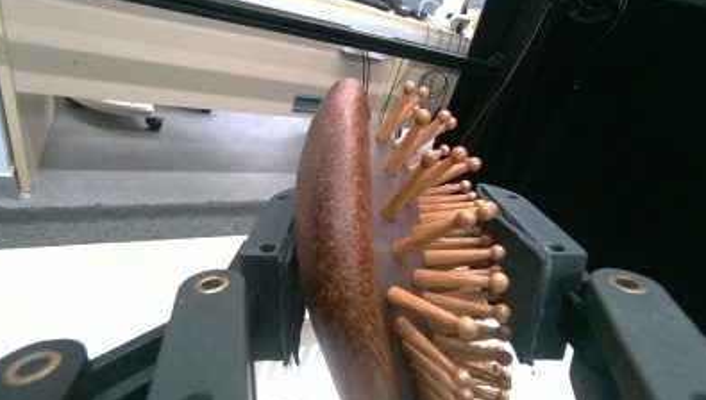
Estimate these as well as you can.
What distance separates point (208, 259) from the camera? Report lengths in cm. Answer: 34.4 cm
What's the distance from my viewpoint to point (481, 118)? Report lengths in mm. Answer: 1296 mm
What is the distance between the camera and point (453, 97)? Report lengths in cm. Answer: 131.6 cm
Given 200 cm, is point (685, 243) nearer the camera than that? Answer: yes
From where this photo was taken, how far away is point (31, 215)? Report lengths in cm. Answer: 110.7 cm
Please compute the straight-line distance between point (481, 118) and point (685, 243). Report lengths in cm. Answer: 66.0 cm
